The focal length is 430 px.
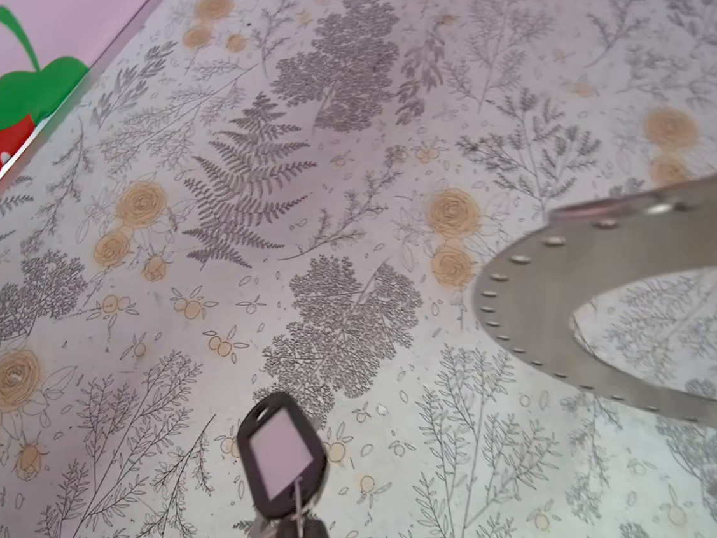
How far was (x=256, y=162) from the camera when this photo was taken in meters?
0.341

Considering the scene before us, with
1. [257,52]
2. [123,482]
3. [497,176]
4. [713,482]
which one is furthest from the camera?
[257,52]

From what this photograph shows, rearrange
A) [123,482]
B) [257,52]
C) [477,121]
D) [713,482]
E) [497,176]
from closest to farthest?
[123,482] → [713,482] → [497,176] → [477,121] → [257,52]

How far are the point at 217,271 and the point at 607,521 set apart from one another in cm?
27.7

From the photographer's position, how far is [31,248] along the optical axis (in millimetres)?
299

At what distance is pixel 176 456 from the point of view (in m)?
0.245

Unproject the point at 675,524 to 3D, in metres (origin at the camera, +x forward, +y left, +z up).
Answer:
(0.249, -0.171, -0.131)

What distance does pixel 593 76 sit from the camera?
0.389m

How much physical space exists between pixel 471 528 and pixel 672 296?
7.65 inches

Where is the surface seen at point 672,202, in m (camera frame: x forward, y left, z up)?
(0.081, -0.053, 0.010)

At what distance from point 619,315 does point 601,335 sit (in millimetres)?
19

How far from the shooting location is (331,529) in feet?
0.771

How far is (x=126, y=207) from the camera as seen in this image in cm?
31.8

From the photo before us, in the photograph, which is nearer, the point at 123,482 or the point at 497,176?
the point at 123,482

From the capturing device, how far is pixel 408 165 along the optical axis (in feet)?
1.129

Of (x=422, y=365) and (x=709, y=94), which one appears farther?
(x=709, y=94)

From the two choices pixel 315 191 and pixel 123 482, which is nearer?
pixel 123 482

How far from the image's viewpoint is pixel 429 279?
30.4cm

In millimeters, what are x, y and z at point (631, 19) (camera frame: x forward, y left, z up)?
(420, -232, 201)

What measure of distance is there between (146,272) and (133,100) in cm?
16.4

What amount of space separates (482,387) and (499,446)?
0.109ft

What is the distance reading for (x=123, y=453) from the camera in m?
0.244

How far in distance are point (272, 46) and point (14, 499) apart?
383 mm
